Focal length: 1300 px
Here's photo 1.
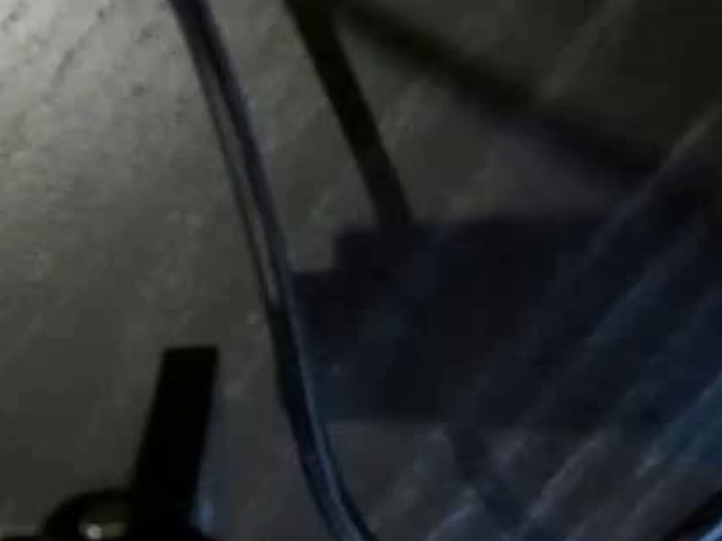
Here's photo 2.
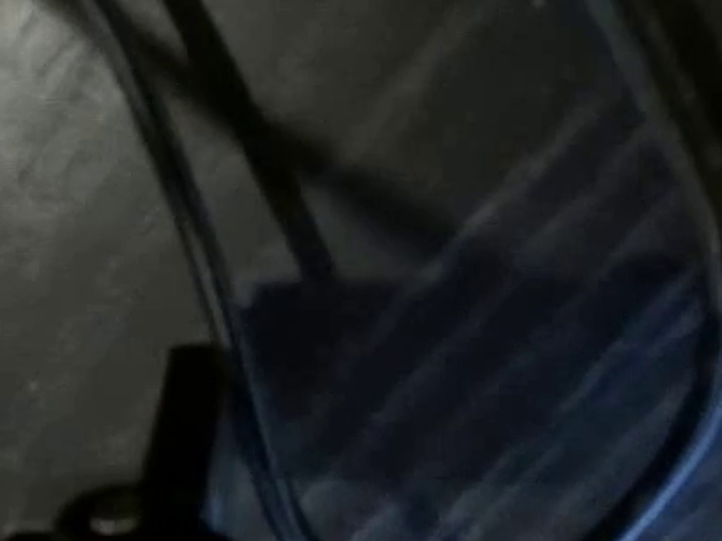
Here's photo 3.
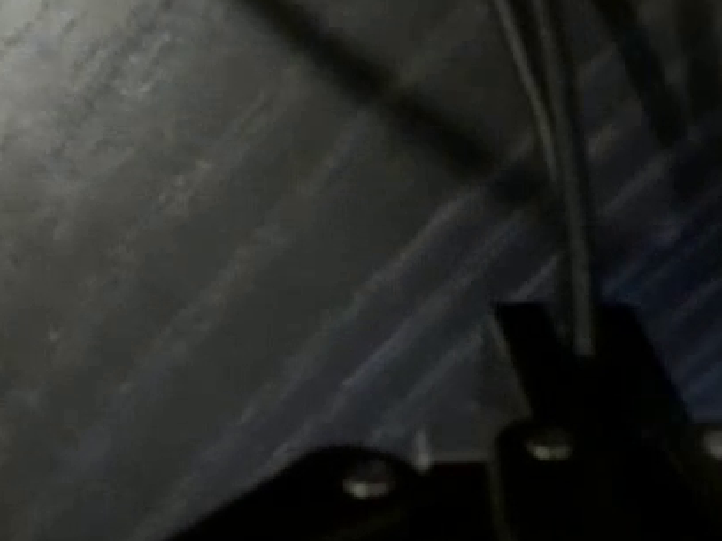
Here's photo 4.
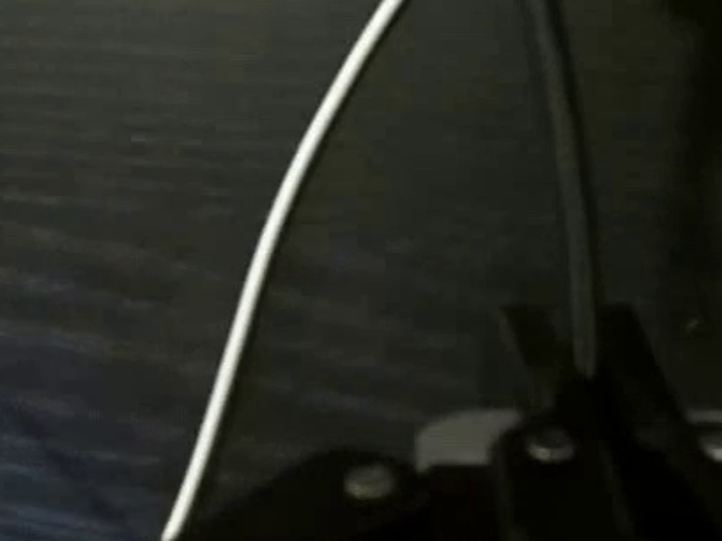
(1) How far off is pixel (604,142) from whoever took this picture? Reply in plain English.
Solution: It's about 25.4 cm away.
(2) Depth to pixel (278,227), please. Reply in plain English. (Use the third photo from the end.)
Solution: About 16.1 cm from the camera.
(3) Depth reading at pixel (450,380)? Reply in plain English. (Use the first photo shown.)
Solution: 17.5 cm or so.
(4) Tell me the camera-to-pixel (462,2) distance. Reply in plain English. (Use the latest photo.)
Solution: 25.3 cm from the camera.
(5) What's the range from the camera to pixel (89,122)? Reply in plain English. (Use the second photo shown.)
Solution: 15.7 cm, roughly.
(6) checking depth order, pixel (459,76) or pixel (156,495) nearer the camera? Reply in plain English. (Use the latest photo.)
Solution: It looks like pixel (459,76) is nearer.
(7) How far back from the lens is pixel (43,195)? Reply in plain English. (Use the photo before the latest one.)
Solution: About 18.9 cm from the camera.
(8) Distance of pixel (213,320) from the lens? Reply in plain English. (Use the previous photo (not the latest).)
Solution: Its depth is about 19.4 cm.
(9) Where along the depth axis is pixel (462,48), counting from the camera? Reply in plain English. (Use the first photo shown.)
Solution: That's 15.9 cm.
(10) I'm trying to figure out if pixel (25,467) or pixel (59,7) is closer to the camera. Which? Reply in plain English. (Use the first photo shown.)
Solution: Pixel (59,7) is nearer the lens.
